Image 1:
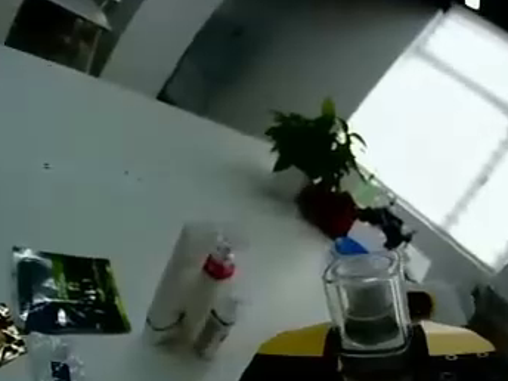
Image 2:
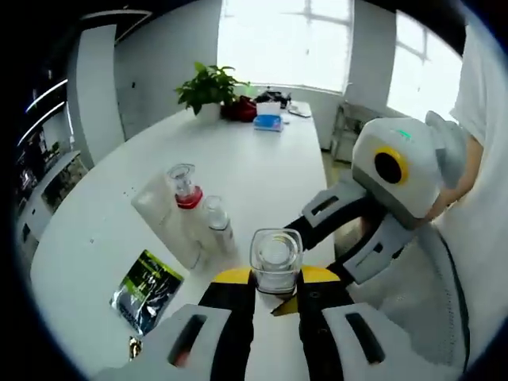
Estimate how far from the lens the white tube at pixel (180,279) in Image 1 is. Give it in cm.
31.1 centimeters.

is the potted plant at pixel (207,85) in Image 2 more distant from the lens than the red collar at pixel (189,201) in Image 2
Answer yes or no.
Yes.

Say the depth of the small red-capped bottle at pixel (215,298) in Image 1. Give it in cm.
34.4 centimeters.

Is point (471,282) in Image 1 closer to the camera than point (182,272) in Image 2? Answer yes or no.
No.

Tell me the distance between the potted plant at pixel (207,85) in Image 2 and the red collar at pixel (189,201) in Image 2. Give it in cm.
80.6 centimeters.

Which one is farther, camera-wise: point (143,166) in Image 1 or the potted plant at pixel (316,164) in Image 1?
The potted plant at pixel (316,164) in Image 1.

